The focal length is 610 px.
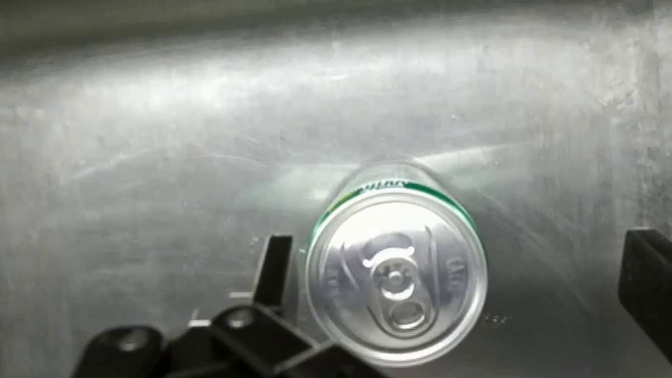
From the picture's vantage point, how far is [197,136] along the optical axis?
275mm

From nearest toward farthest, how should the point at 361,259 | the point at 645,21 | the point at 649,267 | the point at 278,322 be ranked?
the point at 278,322, the point at 649,267, the point at 361,259, the point at 645,21

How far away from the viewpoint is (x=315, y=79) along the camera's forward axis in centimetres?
26.9

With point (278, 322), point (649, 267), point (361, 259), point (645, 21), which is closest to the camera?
point (278, 322)

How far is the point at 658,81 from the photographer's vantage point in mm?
258

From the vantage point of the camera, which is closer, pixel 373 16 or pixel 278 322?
pixel 278 322

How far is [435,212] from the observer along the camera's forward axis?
0.174m

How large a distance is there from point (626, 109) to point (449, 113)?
75 millimetres

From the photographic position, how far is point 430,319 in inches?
6.88

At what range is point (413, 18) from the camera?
26.5 cm

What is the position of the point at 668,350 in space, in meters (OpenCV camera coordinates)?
(0.076, 0.037, 0.137)

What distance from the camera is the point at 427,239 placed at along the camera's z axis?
17.5 cm

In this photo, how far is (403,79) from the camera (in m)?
0.267

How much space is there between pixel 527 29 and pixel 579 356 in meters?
0.146

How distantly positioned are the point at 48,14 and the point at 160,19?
1.94 inches

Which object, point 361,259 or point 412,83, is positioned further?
point 412,83

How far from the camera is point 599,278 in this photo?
26.7 centimetres

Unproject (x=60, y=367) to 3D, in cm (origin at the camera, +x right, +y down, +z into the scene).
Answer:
(-13.0, 8.4, 28.7)

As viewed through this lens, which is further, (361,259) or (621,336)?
(621,336)

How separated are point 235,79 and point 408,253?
0.134 m

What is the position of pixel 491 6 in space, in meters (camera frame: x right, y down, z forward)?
(0.067, -0.079, 0.262)

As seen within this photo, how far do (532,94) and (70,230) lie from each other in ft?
0.713

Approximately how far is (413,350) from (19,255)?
202mm
